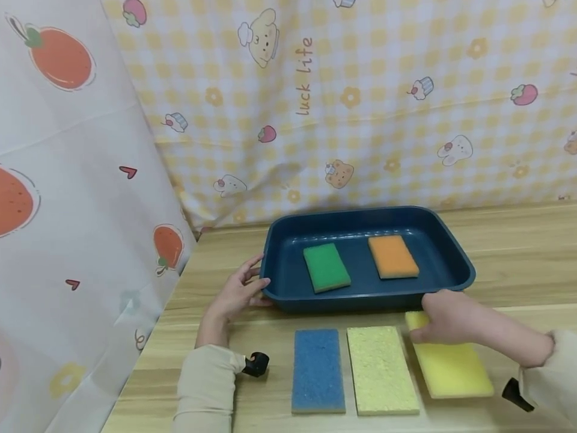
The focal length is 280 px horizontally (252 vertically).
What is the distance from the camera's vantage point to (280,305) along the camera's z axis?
491mm

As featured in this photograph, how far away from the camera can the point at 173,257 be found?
1.976ft

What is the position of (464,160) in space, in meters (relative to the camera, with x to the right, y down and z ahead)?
(0.375, -0.132, 0.578)

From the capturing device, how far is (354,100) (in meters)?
0.516

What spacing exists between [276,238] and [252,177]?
0.165 metres

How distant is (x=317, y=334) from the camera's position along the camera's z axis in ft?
1.407

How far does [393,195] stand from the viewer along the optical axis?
0.629 meters

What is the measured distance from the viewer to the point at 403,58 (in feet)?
1.502

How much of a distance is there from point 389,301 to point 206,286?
0.374 meters

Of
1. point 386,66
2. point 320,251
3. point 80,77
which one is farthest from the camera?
point 320,251

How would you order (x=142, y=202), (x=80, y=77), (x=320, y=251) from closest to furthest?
(x=80, y=77) < (x=142, y=202) < (x=320, y=251)

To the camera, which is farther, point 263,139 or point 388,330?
point 263,139

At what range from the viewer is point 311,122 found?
1.834 feet

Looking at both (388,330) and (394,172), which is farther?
(394,172)

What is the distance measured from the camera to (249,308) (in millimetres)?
503

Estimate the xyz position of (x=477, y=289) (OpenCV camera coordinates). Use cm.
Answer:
(33.5, 14.5, 47.9)

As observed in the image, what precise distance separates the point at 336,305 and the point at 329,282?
52 mm

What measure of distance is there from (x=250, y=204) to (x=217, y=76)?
1.042ft

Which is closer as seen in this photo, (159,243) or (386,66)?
(386,66)

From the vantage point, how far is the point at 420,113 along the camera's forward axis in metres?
0.521

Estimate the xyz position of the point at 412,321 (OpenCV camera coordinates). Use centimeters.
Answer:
(17.4, 16.3, 38.5)

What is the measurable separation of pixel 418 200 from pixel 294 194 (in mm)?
291

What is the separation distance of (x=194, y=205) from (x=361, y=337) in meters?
0.477
